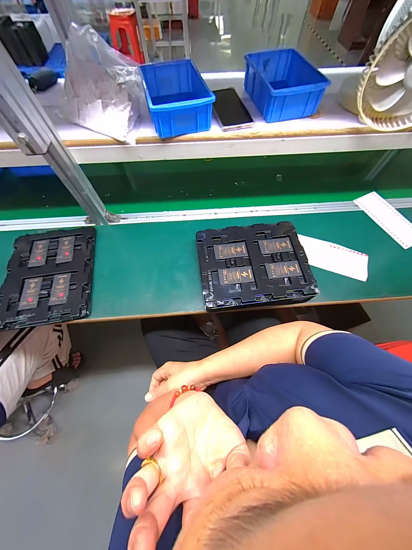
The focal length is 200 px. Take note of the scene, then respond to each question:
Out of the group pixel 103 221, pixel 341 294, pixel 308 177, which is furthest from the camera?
pixel 308 177

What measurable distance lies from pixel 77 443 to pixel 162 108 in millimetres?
1487

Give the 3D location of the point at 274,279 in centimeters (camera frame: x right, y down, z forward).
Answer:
(16.9, 1.0, 50.0)

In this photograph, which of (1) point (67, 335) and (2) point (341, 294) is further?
(1) point (67, 335)

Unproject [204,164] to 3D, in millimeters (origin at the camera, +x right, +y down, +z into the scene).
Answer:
(-6, -370, 680)

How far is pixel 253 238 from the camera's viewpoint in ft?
1.80

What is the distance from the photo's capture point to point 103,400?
1.15 m

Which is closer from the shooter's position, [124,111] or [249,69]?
[124,111]

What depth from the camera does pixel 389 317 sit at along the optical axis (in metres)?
1.14

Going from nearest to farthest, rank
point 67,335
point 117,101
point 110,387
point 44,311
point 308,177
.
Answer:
point 117,101, point 44,311, point 308,177, point 67,335, point 110,387

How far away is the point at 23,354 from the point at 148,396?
601mm

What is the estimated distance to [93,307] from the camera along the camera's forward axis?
0.52 metres

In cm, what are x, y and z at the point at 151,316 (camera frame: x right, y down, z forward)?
(-13.8, 10.5, 51.4)

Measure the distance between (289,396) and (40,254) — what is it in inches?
26.94

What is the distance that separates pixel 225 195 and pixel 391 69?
462 mm

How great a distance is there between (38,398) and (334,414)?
133.3 centimetres

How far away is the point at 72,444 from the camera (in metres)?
1.04

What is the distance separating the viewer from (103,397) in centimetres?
114.2

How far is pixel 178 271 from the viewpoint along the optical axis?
1.844 ft

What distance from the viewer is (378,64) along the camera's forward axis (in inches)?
14.98

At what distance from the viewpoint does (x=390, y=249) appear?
610 millimetres

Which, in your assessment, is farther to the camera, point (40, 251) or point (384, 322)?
point (384, 322)

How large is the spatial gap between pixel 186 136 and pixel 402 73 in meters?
0.43
